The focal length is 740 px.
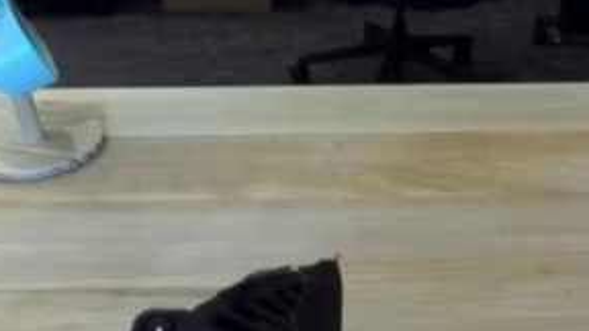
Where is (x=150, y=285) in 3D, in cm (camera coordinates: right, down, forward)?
(-8.6, 7.3, 45.1)

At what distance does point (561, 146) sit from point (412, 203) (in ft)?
0.476

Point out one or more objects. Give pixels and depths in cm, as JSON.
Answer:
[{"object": "mug tree", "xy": [29, 148], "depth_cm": 57.7}]

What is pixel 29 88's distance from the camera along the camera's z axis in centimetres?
51.6

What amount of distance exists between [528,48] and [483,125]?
241.0 cm

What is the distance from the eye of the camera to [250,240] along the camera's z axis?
0.484 metres

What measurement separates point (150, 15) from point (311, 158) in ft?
9.133

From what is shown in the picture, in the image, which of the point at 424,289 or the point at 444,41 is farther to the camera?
the point at 444,41

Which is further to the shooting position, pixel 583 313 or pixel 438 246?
pixel 438 246

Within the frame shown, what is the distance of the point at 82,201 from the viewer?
529 millimetres

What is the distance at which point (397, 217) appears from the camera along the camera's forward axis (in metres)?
0.497

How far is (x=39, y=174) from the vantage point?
0.552 m

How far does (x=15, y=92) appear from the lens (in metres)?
0.516

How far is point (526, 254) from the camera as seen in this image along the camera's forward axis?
459mm

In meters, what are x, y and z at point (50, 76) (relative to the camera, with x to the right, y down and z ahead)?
(-0.162, -0.058, 0.516)

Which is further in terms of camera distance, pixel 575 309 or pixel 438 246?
pixel 438 246

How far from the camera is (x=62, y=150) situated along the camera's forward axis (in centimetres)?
57.3

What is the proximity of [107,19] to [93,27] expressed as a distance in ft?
0.283
